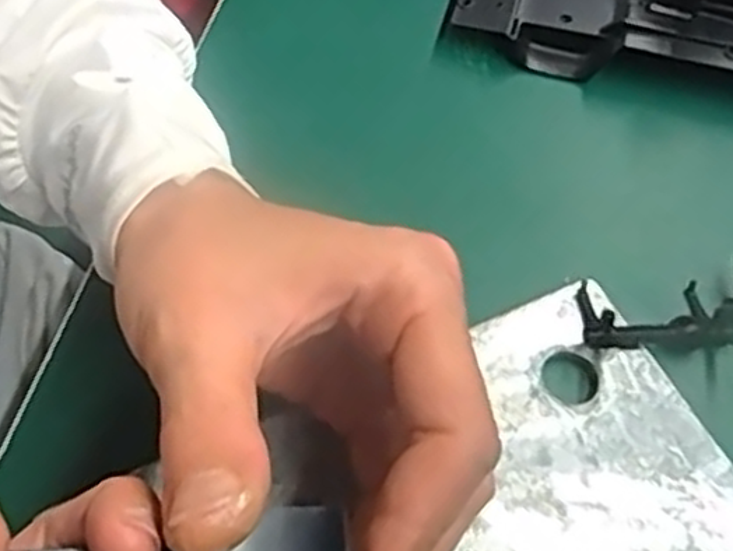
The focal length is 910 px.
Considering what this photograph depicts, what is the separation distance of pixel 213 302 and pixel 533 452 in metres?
0.12

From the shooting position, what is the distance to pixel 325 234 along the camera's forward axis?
227 millimetres

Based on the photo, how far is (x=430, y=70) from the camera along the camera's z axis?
1.248ft

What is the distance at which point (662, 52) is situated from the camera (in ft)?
1.20

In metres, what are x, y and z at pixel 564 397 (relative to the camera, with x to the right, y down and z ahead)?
(0.062, 0.038, 0.303)

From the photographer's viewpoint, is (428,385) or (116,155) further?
(116,155)

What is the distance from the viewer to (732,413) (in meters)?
0.32

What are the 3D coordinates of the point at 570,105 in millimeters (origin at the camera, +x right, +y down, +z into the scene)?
(81, -70, 372)

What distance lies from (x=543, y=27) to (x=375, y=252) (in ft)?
0.64

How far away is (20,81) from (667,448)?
0.24m

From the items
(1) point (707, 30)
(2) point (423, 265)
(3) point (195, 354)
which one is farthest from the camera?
(1) point (707, 30)

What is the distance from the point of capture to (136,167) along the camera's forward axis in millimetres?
254

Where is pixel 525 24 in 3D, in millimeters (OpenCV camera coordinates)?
(65, -104, 375)

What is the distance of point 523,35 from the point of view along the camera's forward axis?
377mm

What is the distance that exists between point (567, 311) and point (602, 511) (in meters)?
0.07

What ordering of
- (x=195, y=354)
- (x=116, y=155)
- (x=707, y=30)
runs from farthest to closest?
1. (x=707, y=30)
2. (x=116, y=155)
3. (x=195, y=354)

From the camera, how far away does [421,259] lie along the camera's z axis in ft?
0.72

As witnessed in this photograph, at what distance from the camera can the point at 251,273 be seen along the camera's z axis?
220 millimetres

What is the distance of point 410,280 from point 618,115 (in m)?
0.19

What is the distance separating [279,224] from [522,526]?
0.12m

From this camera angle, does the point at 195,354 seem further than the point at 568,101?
No

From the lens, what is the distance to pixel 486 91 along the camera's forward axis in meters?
0.37

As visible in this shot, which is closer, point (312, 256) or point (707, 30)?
point (312, 256)
